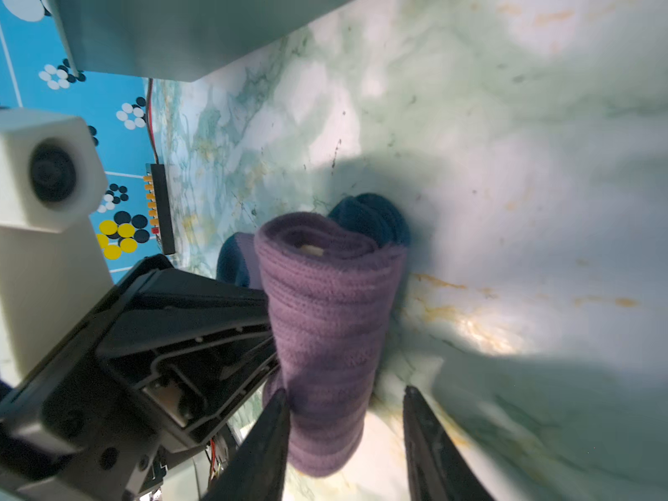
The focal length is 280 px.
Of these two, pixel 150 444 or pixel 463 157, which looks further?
pixel 150 444

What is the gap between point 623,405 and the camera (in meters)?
0.058

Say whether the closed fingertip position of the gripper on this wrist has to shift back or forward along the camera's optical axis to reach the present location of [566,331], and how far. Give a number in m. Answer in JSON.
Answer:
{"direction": "back", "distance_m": 0.031}

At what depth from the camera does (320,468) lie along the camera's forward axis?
4.11 inches

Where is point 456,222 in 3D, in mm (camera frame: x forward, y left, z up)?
(82, -37, 8)

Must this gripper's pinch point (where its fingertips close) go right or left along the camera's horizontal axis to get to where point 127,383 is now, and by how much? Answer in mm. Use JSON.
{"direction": "left", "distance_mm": 82}

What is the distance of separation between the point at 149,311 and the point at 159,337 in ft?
0.055

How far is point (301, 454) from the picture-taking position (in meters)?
0.103

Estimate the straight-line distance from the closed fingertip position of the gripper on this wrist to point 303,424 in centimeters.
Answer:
1.5

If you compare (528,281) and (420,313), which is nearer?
(528,281)

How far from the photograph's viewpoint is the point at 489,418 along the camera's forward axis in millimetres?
84

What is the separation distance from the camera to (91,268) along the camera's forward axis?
133 mm

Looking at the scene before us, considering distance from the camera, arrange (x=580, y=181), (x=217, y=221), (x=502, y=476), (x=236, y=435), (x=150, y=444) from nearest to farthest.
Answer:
(x=580, y=181) < (x=502, y=476) < (x=150, y=444) < (x=217, y=221) < (x=236, y=435)

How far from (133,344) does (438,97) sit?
0.132 meters

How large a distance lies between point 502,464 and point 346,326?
6.0 centimetres

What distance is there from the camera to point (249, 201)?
0.205 meters

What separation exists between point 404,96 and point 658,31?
56mm

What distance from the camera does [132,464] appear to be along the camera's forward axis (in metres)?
0.124

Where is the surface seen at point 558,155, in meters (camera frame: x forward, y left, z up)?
(0.060, -0.050, 0.020)

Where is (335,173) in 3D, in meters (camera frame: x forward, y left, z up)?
(0.123, -0.001, 0.032)

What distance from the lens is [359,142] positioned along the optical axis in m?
0.108

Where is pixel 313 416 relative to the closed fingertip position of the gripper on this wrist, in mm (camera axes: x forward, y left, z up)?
(0, 9, -4)

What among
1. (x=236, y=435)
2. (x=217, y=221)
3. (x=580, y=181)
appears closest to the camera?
(x=580, y=181)

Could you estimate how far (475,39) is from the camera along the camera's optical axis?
0.229 ft

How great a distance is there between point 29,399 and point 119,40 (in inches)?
5.97

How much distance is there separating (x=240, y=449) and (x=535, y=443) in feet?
0.251

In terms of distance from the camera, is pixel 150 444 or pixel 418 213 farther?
pixel 150 444
